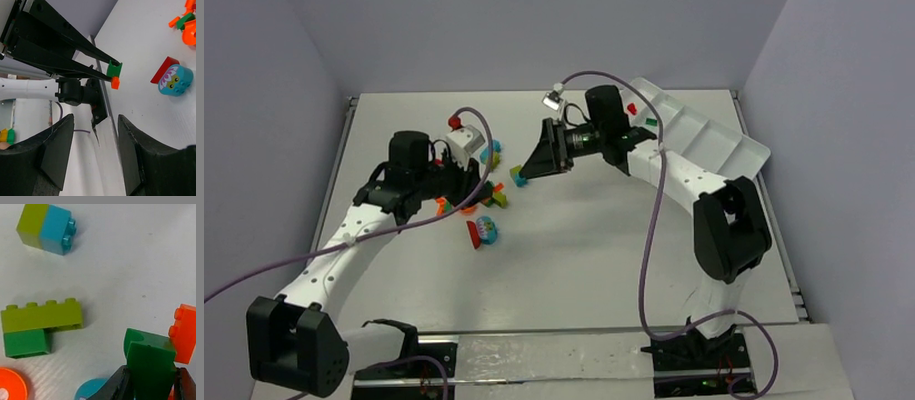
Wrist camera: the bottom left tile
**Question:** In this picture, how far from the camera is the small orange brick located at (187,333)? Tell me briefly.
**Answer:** The camera is 13.8 cm from the small orange brick located at (187,333).

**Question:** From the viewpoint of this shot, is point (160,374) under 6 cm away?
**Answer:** no

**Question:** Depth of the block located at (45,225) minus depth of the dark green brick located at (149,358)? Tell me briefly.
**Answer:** Roughly 18.2 cm farther from the camera.

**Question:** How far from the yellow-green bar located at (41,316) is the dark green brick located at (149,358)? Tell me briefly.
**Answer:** ~17.8 cm

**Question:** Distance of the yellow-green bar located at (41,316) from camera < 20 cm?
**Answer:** no

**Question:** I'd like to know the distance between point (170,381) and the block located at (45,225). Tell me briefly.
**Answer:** Best guess: 21.7 cm.

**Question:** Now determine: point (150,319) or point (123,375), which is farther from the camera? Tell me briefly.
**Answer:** I'd go with point (150,319).

